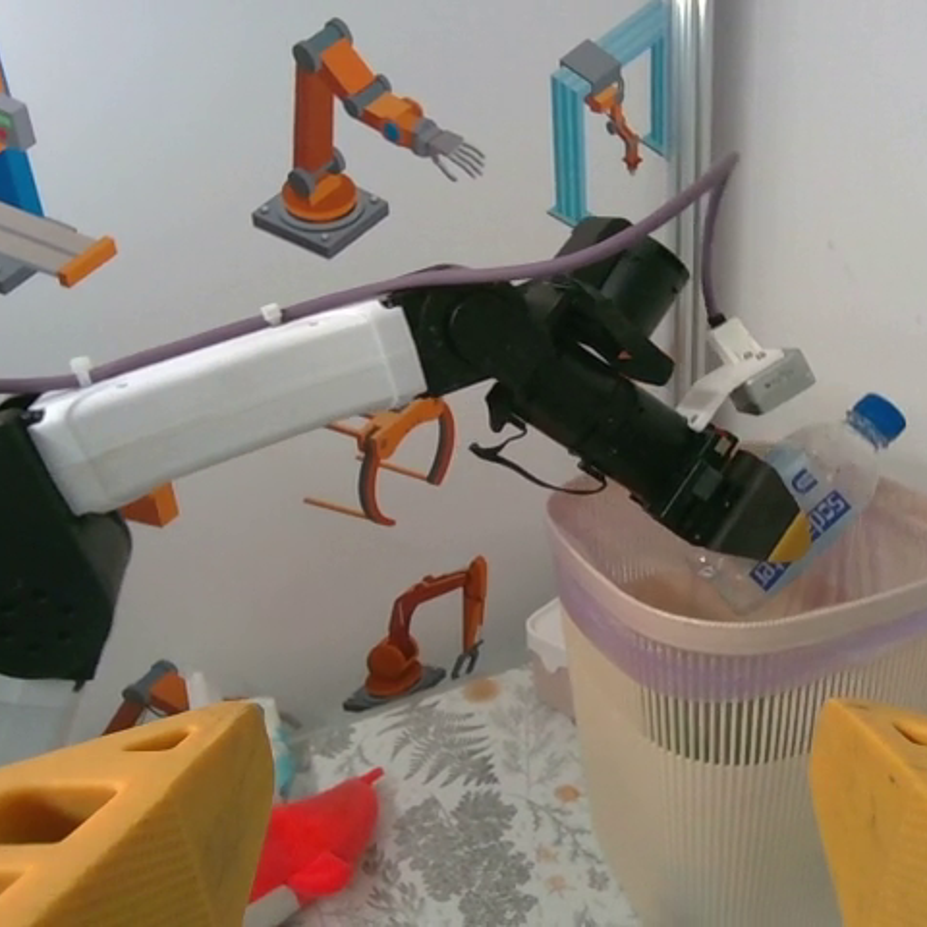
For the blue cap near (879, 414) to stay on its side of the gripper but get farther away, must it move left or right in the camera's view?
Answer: right
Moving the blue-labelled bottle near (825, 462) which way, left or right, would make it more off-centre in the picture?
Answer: right
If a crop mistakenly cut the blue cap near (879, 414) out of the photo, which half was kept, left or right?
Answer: left
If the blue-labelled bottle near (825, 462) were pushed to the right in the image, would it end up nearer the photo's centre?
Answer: no
